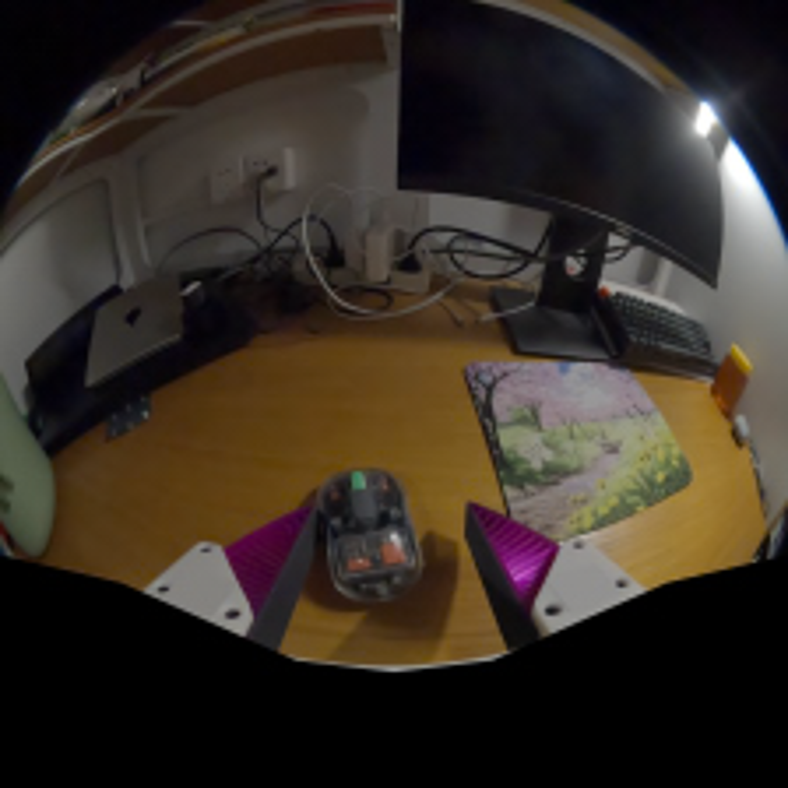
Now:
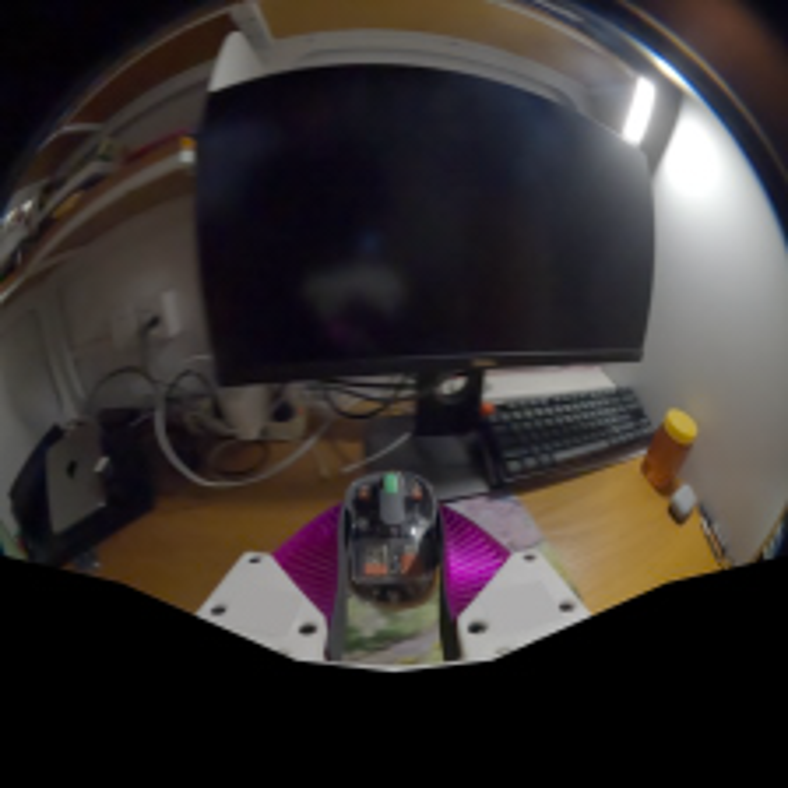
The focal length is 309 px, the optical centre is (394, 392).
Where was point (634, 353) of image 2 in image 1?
[712, 280]
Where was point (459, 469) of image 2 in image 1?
[581, 337]
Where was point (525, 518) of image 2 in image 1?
[640, 390]
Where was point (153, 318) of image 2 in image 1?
[269, 169]
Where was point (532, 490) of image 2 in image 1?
[640, 372]
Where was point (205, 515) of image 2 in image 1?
[324, 346]
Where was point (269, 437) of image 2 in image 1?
[393, 287]
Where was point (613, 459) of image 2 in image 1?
[692, 373]
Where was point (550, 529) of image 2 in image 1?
[658, 405]
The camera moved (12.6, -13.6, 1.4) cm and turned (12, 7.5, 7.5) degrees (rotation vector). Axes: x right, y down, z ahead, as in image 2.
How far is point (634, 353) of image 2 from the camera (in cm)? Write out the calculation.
Match in image 1: (712, 280)
Lens distortion: too large to triangulate
Depth by eye ≈ 33.7 cm
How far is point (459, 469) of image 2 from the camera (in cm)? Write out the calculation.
Match in image 1: (581, 337)
Lens distortion: too large to triangulate
Depth by eye ≈ 42.0 cm
